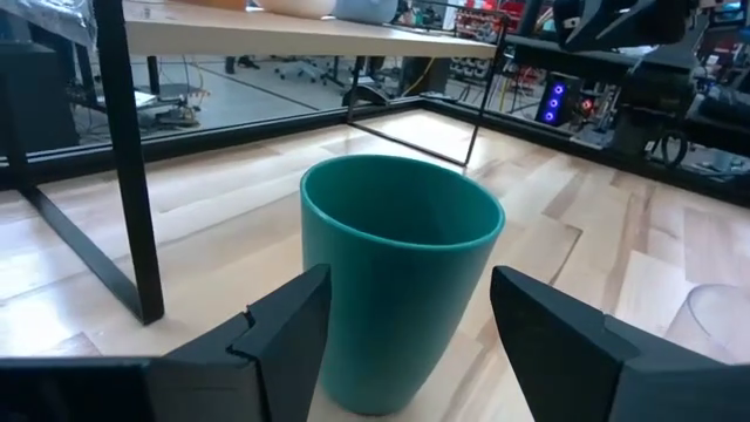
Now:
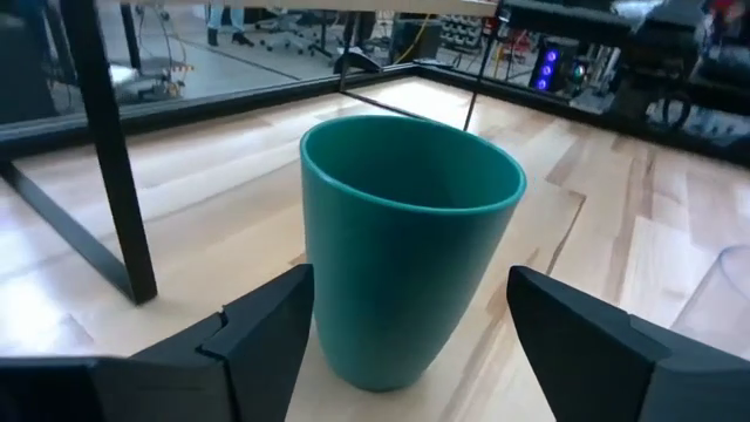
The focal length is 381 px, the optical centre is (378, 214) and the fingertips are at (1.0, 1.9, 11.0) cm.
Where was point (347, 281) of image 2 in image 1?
[340, 309]
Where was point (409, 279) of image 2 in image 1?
[396, 309]
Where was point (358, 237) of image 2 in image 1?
[349, 268]
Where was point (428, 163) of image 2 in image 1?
[419, 199]
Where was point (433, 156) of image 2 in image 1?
[421, 194]
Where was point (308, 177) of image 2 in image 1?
[306, 211]
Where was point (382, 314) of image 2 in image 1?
[373, 345]
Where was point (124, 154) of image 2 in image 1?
[143, 180]
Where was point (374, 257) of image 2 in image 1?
[364, 287]
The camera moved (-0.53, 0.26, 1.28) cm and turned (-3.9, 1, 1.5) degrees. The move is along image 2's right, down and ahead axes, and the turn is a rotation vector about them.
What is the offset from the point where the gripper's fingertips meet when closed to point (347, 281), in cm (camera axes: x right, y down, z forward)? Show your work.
In image 1: (340, 309)
Lens distortion: small
Without the rotation = (340, 309) rotated by (3.9, -1, -1.5) degrees = (336, 283)
Disparity in x = 336 − 347 = -11 px
Pixels from centre = 336 − 378 = -42 px
Depth = (focal length × move right − pixels from centre × move ahead) / disparity = (381 × (-0.53) − (-42) × 1.28) / (-11) = (-201.93 − (-53.76)) / (-11) = -148.17 / (-11) = 13.5 cm
Right of the camera = (x − centre x) × depth / focal length = (347 − 378) × 13.5 / 381 = -1.1 cm
Down from the camera = (y − centre y) × depth / focal length = (281 − 214) × 13.5 / 381 = 2.4 cm
Offset = (right, down, depth) − fingertips = (-1.1, 2.4, 13.5) − (1.0, 1.9, 11.0) = (-2.1, 0.5, 2.5) cm
If I closed now, would that point be between the fingertips? no
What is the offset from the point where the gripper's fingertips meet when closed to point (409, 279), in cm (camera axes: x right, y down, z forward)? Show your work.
In image 1: (396, 309)
Lens distortion: small
Without the rotation = (396, 309) rotated by (3.9, -1, -1.5) degrees = (391, 281)
Disparity in x = 391 − 409 = -18 px
Pixels from centre = 391 − 378 = 13 px
Depth = (focal length × move right − pixels from centre × move ahead) / disparity = (381 × (-0.53) − 13 × 1.28) / (-18) = (-201.93 − 16.64) / (-18) = -218.57 / (-18) = 12.1 cm
Right of the camera = (x − centre x) × depth / focal length = (409 − 378) × 12.1 / 381 = 1.0 cm
Down from the camera = (y − centre y) × depth / focal length = (279 − 214) × 12.1 / 381 = 2.1 cm
Offset = (right, down, depth) − fingertips = (1.0, 2.1, 12.1) − (1.0, 1.9, 11.0) = (0.0, 0.2, 1.1) cm
If I closed now, would that point be between the fingertips? maybe
